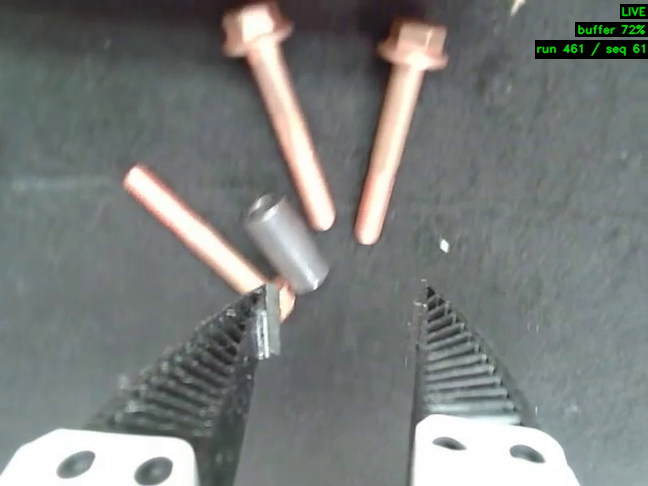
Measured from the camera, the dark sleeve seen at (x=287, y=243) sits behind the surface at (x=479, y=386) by 6 centimeters.
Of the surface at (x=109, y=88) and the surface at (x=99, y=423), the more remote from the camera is the surface at (x=109, y=88).
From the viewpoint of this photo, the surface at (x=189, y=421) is 8 centimeters away.
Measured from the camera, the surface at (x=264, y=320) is 12 centimeters away.
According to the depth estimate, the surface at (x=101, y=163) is 14 centimeters from the camera.
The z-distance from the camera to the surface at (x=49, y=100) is 13 centimeters.
